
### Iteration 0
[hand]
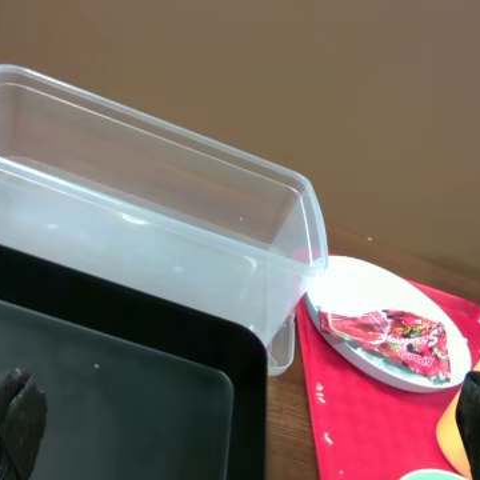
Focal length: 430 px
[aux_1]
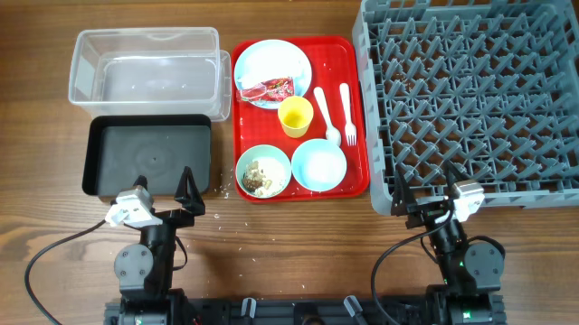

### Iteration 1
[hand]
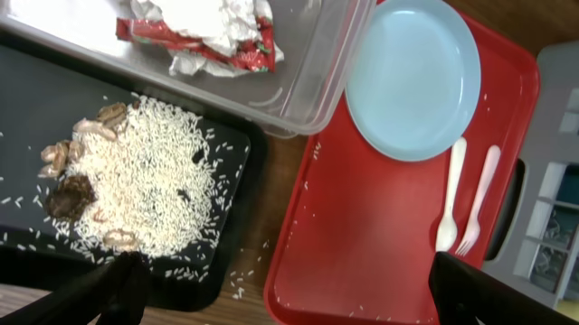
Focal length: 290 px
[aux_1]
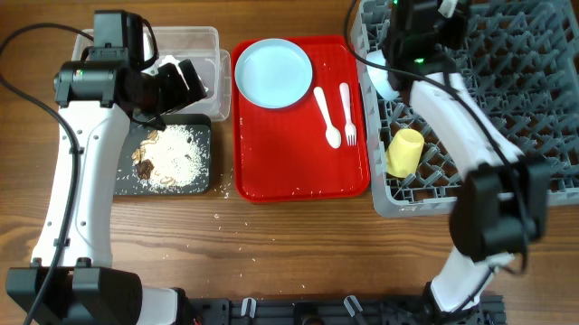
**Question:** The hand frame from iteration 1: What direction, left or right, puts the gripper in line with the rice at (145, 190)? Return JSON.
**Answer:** {"estimate": "left"}

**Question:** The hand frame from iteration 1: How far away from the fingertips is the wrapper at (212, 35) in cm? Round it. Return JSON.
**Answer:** {"estimate_cm": 22}

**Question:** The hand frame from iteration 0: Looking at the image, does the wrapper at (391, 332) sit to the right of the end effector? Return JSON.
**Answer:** {"estimate": true}

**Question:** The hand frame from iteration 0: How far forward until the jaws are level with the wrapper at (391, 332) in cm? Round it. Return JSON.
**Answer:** {"estimate_cm": 24}

